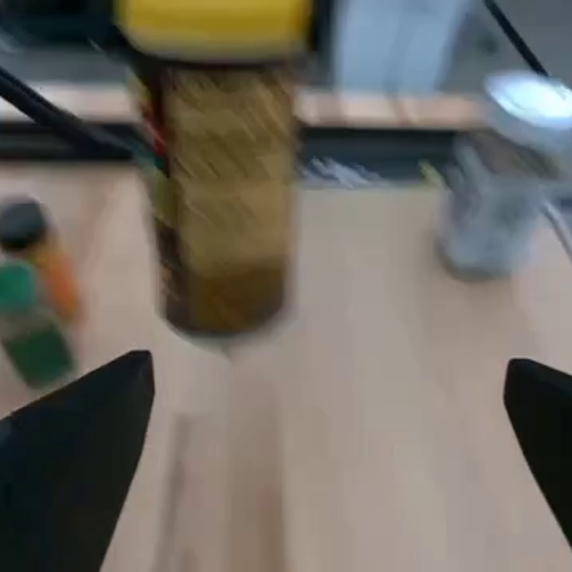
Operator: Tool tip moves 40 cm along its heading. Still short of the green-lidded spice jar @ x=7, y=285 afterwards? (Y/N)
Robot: N
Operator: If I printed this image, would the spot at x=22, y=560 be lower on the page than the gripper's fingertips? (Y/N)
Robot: Y.
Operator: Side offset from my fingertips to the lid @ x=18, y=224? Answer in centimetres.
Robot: From here, 21.3 cm to the left.
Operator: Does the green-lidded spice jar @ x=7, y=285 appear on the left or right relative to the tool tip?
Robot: Left, as far as I can tell.
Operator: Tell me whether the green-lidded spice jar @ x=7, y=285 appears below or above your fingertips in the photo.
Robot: In the photo, the green-lidded spice jar @ x=7, y=285 is above the fingertips.
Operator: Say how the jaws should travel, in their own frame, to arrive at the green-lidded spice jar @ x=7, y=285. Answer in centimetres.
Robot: It's 20.3 cm to the left, 6.6 cm down and 23.7 cm forward in the gripper's frame.
